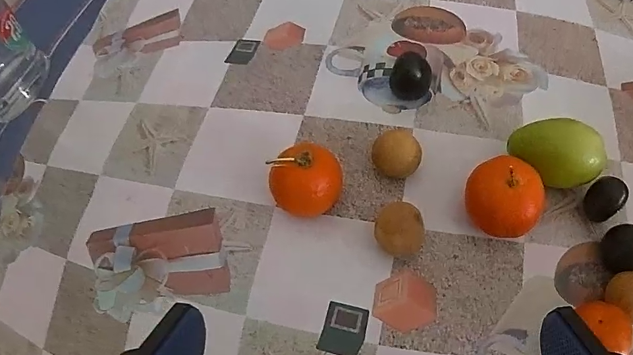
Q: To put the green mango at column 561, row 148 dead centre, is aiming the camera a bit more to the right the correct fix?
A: yes
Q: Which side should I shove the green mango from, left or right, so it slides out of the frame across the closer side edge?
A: left
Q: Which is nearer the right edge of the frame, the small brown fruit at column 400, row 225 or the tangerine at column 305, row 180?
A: the small brown fruit
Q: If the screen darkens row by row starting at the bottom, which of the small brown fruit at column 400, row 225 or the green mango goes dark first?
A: the small brown fruit
